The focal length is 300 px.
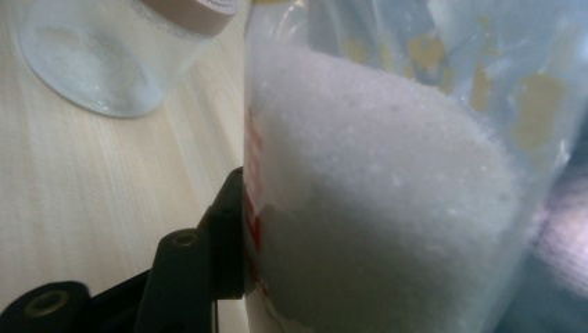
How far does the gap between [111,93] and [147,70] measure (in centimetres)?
2.5

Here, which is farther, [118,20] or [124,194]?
[124,194]

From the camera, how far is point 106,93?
0.541ft

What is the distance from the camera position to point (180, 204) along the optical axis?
7.17 inches

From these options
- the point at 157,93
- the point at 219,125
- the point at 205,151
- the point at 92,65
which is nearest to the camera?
the point at 92,65

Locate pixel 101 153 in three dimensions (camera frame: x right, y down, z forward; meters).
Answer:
(-0.104, -0.007, 0.163)

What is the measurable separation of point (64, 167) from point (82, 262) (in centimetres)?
4.9

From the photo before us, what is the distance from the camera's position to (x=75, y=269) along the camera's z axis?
0.411 ft

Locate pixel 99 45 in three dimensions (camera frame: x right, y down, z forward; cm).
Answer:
(-9.4, -5.9, 14.4)

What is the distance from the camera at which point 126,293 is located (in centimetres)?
6.2

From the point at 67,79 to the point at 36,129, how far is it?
3.0 centimetres

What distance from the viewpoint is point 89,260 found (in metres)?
0.131

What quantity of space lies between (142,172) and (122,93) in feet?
0.150

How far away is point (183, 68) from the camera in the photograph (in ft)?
0.586

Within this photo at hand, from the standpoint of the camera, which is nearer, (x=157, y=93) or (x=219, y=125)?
(x=157, y=93)

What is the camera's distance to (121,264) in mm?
139

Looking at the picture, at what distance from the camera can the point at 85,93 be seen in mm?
162

